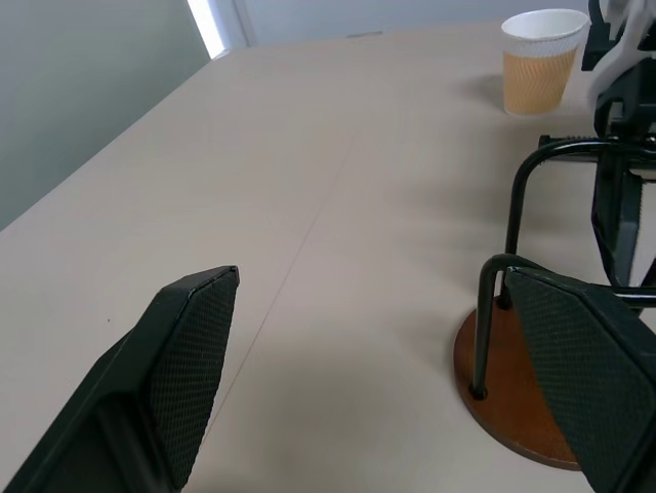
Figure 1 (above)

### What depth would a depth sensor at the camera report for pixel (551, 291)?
8.4 cm.

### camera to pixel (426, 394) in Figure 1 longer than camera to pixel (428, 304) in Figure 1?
No.

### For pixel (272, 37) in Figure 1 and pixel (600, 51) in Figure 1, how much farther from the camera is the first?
74.8 cm.

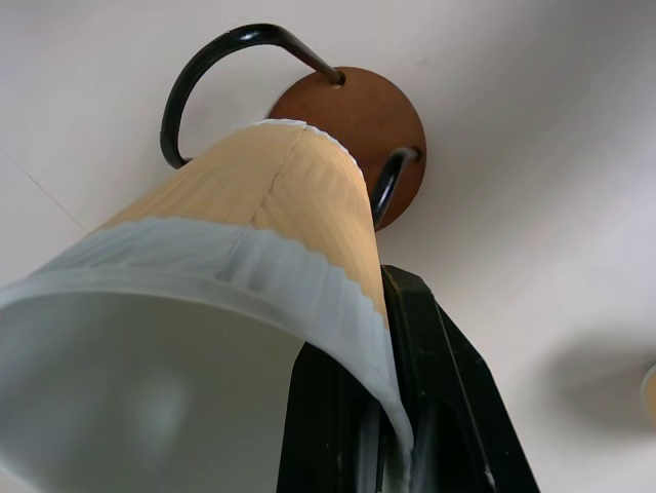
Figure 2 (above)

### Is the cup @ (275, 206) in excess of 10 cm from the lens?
No.

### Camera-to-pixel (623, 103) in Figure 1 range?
17.5 cm.

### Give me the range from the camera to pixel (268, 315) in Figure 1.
30.1 cm.

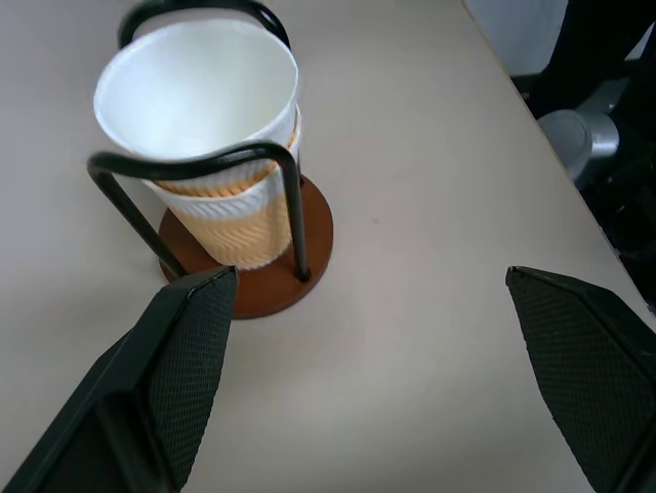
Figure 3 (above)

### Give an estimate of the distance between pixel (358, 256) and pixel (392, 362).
6.2 cm.

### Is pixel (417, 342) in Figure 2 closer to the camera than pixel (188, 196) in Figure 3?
Yes.

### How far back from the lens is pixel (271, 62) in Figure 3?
16.1 cm.

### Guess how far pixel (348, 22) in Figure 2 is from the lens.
22.8 cm.

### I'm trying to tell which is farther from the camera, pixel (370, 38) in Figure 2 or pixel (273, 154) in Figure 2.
Pixel (370, 38) in Figure 2.

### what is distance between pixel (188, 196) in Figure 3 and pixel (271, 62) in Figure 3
6.6 cm.

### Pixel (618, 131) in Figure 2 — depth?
21.4 cm.

